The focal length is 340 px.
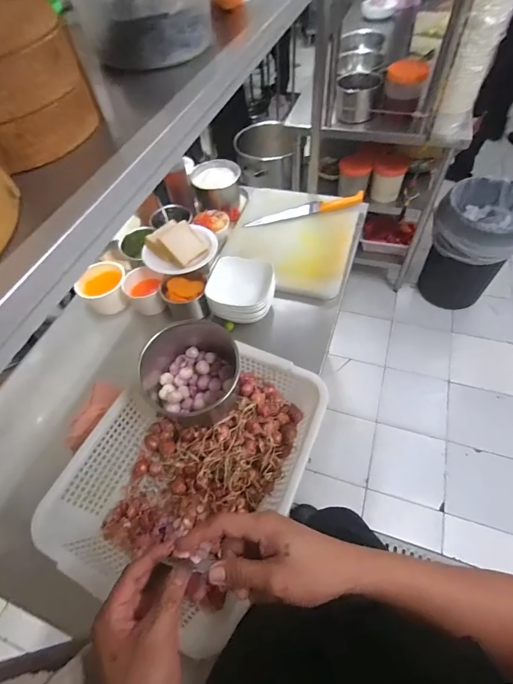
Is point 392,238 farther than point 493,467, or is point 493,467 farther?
point 392,238

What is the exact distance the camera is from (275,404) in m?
0.661

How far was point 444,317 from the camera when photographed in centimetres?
173.1

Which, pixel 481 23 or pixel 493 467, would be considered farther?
pixel 493 467

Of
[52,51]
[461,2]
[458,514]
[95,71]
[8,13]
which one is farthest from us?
[458,514]

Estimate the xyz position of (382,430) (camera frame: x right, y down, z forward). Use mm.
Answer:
(558, 391, 1518)

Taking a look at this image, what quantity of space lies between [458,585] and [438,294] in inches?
69.60

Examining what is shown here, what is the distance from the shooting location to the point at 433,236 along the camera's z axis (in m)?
1.604

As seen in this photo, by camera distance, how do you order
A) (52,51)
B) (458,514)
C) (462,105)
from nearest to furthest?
(52,51) → (462,105) → (458,514)

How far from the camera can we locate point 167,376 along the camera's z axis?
2.213ft

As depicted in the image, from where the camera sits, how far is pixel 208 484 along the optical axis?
0.613 m

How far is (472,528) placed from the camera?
1.271 meters

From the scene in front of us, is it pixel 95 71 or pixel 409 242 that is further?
pixel 409 242

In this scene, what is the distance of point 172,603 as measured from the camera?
31.3 centimetres

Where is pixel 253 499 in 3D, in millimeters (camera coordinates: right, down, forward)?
(-5, 273, 593)

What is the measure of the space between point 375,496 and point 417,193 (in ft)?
4.170

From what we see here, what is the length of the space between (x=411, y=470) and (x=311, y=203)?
3.800ft

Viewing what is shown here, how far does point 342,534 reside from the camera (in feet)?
2.153

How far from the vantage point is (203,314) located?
880mm

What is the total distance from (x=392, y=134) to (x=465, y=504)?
4.802 feet

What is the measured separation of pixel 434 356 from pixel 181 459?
153.2 cm

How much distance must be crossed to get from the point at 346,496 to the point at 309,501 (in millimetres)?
153

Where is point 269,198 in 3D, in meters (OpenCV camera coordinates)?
(0.042, -0.464, 1.104)
